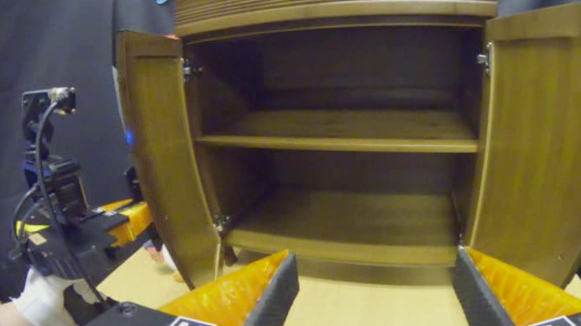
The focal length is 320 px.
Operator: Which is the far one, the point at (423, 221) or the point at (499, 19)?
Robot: The point at (423, 221) is more distant.
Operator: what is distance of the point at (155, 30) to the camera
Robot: The point at (155, 30) sits about 37.2 in away.
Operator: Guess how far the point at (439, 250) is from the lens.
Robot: 22.8 in from the camera.
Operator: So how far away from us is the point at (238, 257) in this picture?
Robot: Estimated at 31.9 in.
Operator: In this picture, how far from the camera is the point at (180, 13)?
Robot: 19.6 in or so.
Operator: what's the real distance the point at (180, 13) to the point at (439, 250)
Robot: I'd say 29.9 in.
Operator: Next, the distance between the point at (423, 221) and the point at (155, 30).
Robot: Best guess: 44.1 in.
